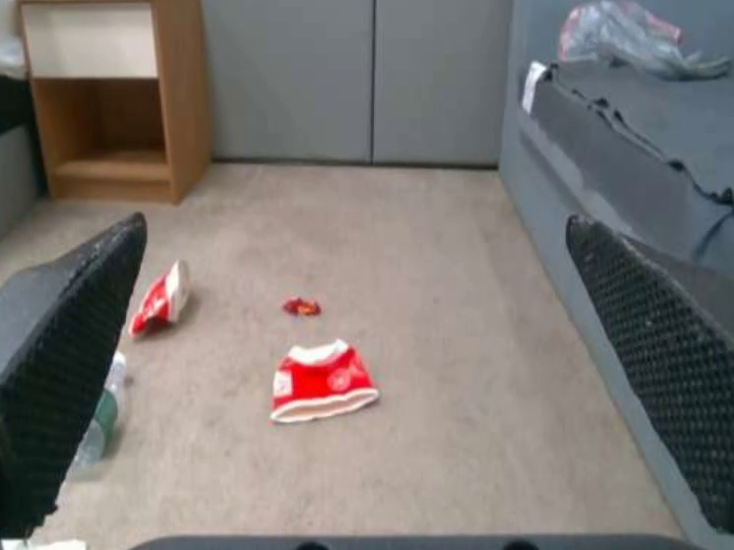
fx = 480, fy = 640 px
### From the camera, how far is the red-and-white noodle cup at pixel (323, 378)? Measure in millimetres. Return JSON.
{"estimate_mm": 754}

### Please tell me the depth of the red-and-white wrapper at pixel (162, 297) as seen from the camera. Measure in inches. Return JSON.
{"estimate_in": 35.6}

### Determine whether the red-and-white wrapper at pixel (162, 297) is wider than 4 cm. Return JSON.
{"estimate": true}

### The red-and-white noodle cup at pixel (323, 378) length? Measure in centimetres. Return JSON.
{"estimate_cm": 15.6}

